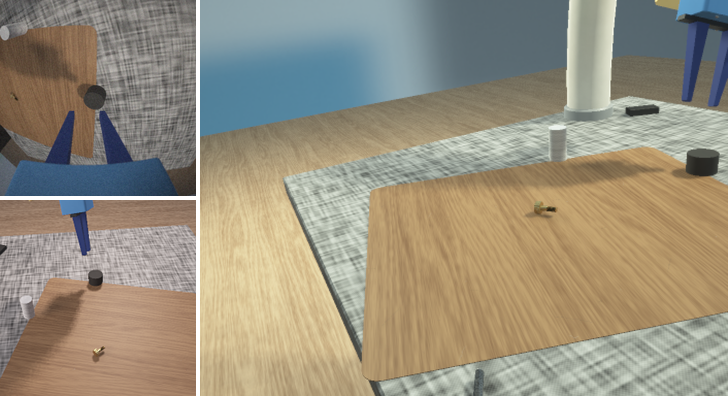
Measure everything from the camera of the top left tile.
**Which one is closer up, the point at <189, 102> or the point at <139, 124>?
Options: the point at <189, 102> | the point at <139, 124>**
the point at <189, 102>

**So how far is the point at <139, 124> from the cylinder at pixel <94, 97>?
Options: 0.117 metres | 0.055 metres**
0.117 metres

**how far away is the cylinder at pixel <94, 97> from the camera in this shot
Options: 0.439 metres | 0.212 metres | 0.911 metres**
0.212 metres

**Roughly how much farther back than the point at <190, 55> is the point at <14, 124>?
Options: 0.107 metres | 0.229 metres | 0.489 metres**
0.229 metres

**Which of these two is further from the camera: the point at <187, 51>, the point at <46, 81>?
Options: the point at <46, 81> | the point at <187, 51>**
the point at <46, 81>

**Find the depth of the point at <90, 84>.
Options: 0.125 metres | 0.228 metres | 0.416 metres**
0.228 metres

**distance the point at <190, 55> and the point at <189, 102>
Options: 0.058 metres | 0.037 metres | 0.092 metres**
0.092 metres

